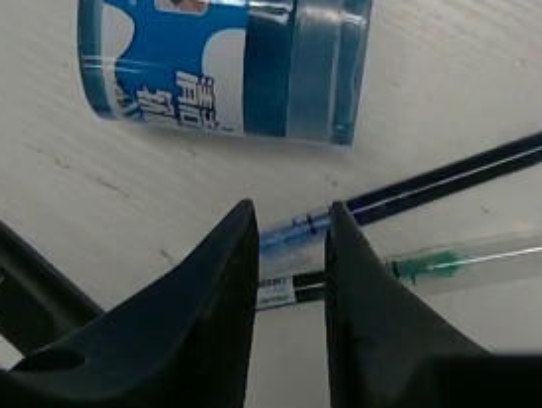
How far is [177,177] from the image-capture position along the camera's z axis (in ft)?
0.84

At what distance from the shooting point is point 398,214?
253 mm

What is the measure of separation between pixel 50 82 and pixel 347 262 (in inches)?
6.69

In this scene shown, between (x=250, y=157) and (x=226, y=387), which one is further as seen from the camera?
(x=250, y=157)

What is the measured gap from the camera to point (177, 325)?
3.55 inches

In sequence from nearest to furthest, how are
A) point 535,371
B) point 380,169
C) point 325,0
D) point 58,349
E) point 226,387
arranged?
point 535,371 → point 58,349 → point 226,387 → point 325,0 → point 380,169

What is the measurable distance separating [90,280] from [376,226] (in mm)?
98

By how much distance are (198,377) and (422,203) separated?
0.18 meters

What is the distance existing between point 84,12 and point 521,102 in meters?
0.14

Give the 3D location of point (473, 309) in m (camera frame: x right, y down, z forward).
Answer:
(0.068, 0.035, 0.258)

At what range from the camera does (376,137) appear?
248mm

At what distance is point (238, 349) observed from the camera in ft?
0.38

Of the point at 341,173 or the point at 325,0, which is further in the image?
the point at 341,173

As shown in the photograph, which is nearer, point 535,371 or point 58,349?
point 535,371

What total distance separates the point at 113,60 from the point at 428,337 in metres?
0.13

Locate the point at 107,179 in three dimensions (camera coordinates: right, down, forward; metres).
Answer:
(-0.053, -0.009, 0.260)

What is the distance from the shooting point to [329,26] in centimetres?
18.2

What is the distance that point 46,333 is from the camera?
0.847 feet

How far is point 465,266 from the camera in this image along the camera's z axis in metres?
0.25

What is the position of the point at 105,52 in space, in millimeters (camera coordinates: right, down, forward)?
(-40, -37, 189)

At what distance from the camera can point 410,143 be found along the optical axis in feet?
0.81

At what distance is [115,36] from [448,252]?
129 millimetres

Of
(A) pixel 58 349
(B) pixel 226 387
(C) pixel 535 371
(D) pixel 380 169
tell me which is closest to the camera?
(C) pixel 535 371
